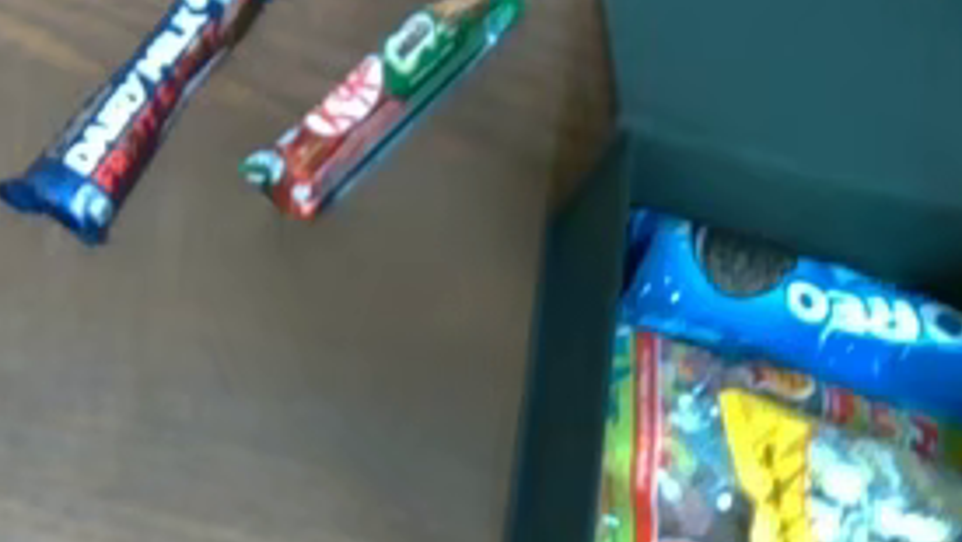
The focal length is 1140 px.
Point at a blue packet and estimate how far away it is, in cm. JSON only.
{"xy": [725, 295], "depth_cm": 40.4}
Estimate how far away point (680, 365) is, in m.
0.414
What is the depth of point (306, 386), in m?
0.408
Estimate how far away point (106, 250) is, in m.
0.406
